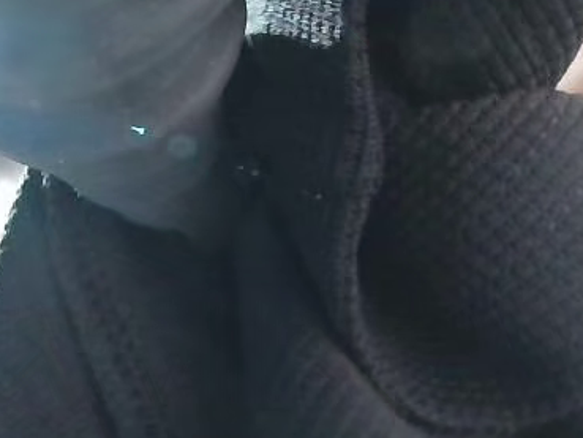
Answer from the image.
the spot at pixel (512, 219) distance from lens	2.5in
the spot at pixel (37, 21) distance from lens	2.6in
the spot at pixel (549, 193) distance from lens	2.5in
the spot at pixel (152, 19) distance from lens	2.6in
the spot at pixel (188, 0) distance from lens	2.6in
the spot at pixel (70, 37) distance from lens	2.6in
